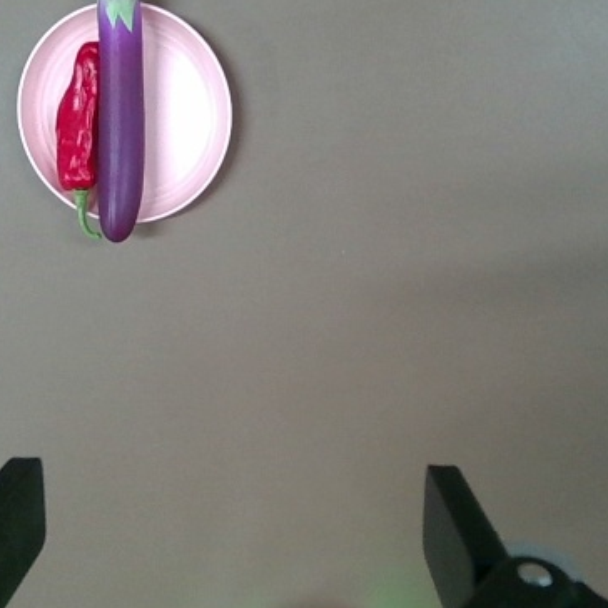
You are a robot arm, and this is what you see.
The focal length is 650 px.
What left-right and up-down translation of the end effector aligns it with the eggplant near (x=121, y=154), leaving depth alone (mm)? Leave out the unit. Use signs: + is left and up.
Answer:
[+124, +116]
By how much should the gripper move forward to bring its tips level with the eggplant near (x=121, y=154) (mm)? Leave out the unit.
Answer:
407
